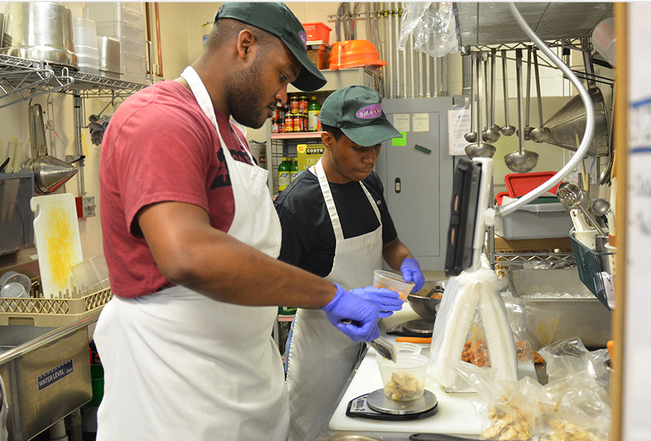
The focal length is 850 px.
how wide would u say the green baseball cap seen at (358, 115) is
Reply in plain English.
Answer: Probably around 16 centimeters.
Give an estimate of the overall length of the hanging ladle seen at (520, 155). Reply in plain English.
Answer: It's about 37 centimeters long.
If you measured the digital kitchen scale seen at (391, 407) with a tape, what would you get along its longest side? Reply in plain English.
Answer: I'd say 20 centimeters.
